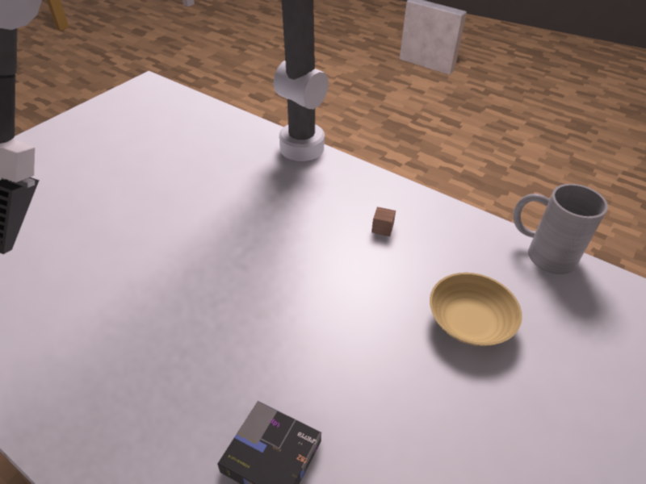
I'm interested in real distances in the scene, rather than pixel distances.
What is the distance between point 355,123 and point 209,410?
210.6cm

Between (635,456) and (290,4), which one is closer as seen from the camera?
(635,456)

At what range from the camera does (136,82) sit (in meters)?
1.043

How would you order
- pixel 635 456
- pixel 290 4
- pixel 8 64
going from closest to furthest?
1. pixel 8 64
2. pixel 635 456
3. pixel 290 4

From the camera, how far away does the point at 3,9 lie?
0.417 metres

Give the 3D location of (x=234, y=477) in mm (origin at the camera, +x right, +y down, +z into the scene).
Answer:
(-84, 223, 489)

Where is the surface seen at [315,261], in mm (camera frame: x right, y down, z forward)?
(-10, 27, 703)

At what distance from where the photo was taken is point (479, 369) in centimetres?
58.9

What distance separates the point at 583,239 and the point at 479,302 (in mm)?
152

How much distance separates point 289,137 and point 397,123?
174.9cm

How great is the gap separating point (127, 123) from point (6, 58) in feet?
1.644

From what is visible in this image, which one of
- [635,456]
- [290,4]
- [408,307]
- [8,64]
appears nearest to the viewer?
[8,64]

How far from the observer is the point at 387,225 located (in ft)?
2.380

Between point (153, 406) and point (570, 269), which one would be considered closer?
point (153, 406)

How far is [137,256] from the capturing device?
0.704 m

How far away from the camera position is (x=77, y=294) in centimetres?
65.6

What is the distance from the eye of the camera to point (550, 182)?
2.196m

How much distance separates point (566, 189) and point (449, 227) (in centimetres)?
16.3

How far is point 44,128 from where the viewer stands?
920 mm

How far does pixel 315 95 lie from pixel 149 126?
0.333m

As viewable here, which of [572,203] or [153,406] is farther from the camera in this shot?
[572,203]

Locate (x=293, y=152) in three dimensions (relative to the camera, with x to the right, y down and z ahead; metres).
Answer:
(-0.048, -0.147, 0.848)

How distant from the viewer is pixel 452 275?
650 mm
